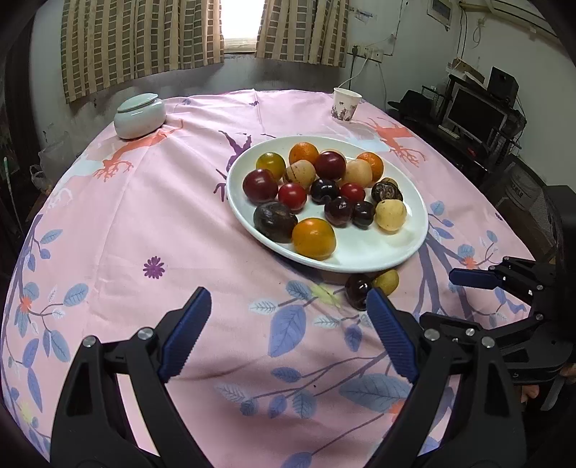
> Which is the closer of the two, point (260,178) or point (330,361)? Answer in a sentence.
Point (330,361) is closer to the camera.
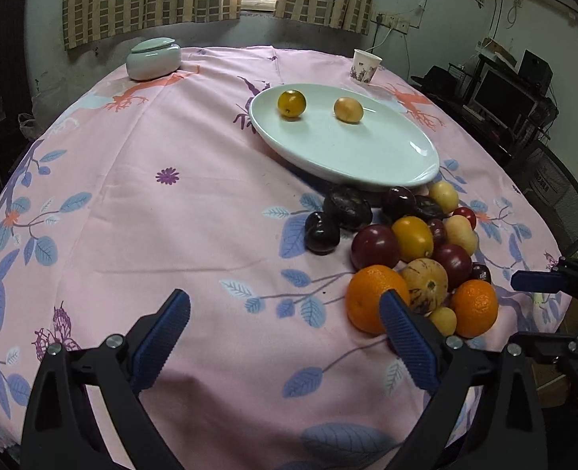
> Which is the closer of the two, point (466,246) or point (386,52)? Answer in a sentence.
Point (466,246) is closer to the camera.
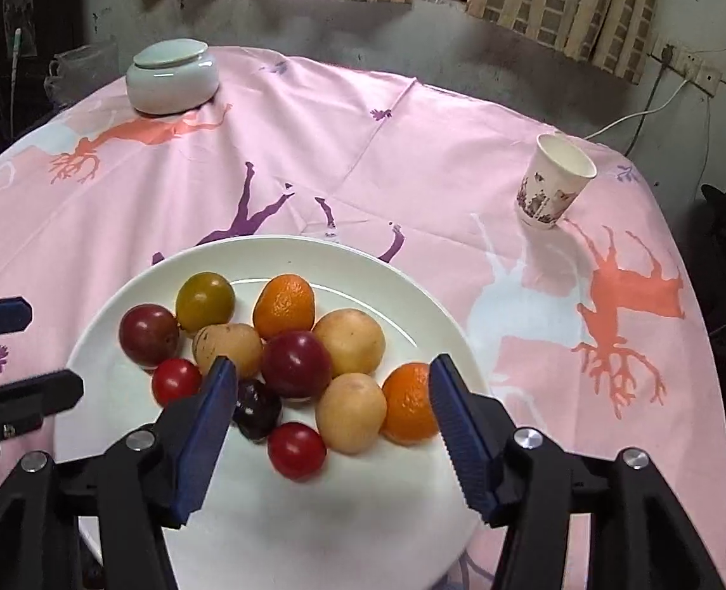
> Which is the closer of the two, point (220,521) or point (135,61)? Answer in a sentence.
Point (220,521) is closer to the camera.
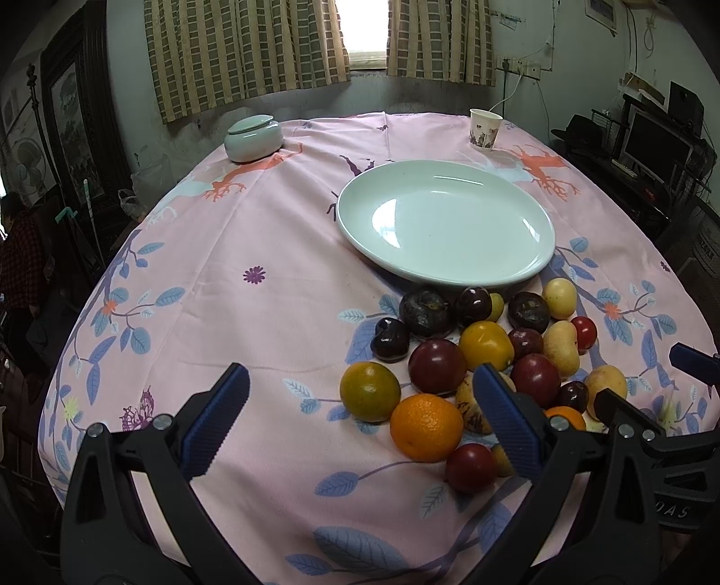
> Which is the closer of the two, point (281,470) or point (303,68)? Answer in a sentence.
Point (281,470) is closer to the camera.
